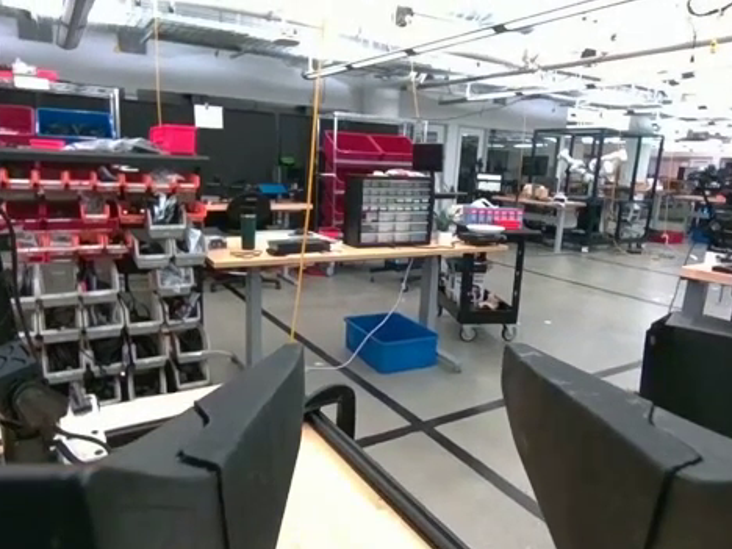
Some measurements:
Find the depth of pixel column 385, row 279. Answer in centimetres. Pixel column 385, row 279 sits about 519.0 centimetres away.
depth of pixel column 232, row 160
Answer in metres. I'd estimate 5.089 metres.
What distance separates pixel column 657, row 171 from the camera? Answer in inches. It's roughly 218.1 inches from the lens.
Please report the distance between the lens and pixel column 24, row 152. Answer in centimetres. That's 188.0 centimetres.
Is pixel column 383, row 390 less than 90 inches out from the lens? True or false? False.
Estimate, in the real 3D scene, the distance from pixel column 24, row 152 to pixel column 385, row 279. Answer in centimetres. Around 367.2 centimetres.
